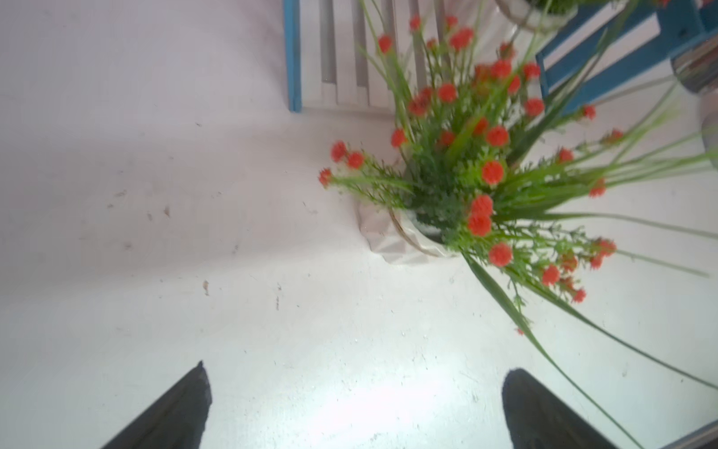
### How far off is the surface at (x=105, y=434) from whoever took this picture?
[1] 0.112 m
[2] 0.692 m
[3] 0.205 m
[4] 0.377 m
[3]

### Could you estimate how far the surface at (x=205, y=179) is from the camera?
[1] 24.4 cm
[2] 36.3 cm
[1]

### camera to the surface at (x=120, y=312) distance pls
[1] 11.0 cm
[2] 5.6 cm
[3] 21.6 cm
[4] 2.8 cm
[3]

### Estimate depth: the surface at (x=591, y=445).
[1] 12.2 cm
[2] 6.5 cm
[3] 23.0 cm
[2]

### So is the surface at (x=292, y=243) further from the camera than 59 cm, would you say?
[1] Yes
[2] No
[2]

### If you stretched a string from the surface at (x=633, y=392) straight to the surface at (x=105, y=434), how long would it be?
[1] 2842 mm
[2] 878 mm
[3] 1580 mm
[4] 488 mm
[4]

